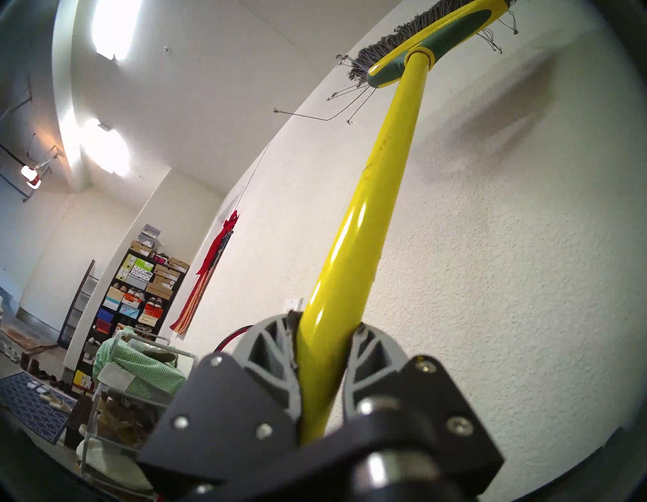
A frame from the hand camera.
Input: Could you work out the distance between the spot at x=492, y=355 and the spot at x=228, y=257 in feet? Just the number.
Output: 4
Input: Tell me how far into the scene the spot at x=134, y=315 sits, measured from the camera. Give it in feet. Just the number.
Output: 8
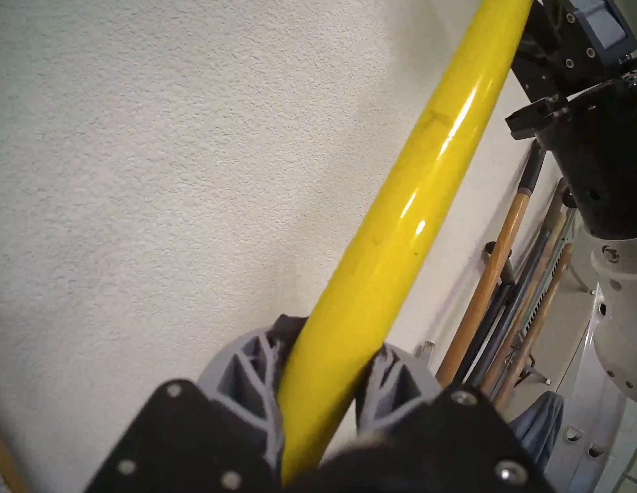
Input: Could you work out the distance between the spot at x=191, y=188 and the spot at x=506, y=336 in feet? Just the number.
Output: 3
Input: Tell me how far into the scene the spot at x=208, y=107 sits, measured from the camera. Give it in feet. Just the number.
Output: 1
